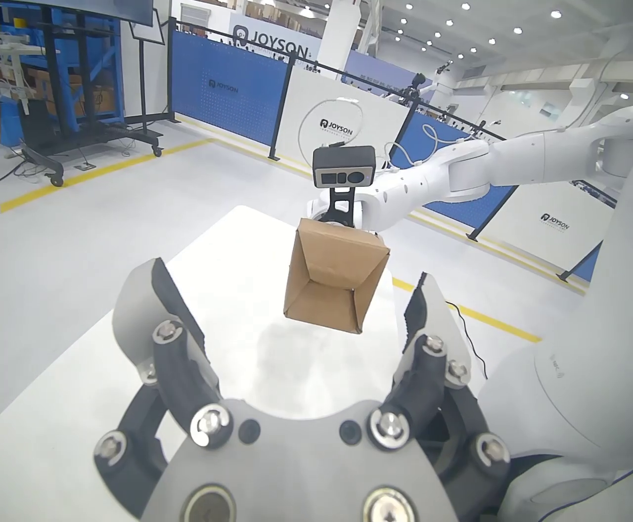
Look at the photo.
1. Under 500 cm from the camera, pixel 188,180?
yes
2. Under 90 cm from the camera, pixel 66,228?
no
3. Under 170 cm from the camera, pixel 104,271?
yes
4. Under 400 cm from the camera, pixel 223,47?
yes
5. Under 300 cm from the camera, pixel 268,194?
yes
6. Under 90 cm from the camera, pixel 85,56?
no
